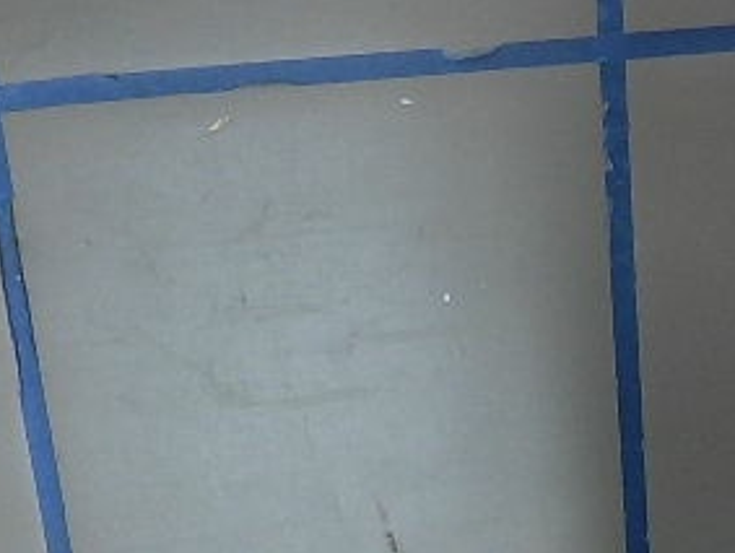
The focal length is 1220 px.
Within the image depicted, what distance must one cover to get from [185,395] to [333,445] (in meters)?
0.063

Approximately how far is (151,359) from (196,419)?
0.030 m

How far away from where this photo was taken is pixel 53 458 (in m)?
0.513

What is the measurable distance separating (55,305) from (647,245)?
236 mm

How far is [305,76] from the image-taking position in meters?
0.474

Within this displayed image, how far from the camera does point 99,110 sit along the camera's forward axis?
48.4 centimetres

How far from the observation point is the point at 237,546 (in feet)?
1.683

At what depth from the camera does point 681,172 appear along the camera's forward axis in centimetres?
46.7

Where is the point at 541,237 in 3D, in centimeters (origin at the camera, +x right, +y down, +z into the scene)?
(6.9, -1.5, 47.7)

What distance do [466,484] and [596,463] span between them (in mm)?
54

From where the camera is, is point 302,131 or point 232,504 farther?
point 232,504

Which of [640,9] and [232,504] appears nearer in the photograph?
[640,9]

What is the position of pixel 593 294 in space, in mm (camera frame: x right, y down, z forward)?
(90, 7, 479)

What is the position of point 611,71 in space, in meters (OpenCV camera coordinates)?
(0.093, -0.079, 0.462)

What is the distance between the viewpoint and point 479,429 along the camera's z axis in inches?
19.44

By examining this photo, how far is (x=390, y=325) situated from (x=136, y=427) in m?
0.113

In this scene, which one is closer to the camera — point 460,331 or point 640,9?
point 640,9

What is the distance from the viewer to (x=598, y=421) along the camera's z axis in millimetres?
488

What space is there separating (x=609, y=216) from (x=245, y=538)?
20.1cm

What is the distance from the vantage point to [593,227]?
18.65 inches

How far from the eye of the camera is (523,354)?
19.14 inches
